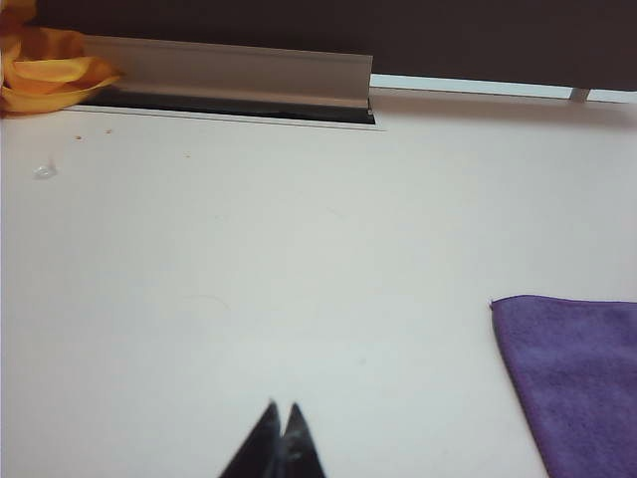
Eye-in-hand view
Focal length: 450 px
[request] Which one is more distant from the lens: the surface at (206, 169) or the surface at (1, 284)?
[reply] The surface at (206, 169) is the more distant one.
[request] Is it the case that the surface at (368, 136) is closer to the camera than the surface at (221, 294)? (yes/no)
[reply] No.
[request] how far away is the surface at (615, 403) from the camera in this shot
[reply] I'd say 24.5 cm.
[request] Measure the straight-line distance from the surface at (615, 403) to the surface at (465, 361).
[reply] Around 8.0 cm, point to point.
[request] Camera distance of the surface at (465, 361)?
[reply] Roughly 26.3 cm.
[request] Say the depth of the surface at (568, 376).
[reply] 25.8 cm from the camera.
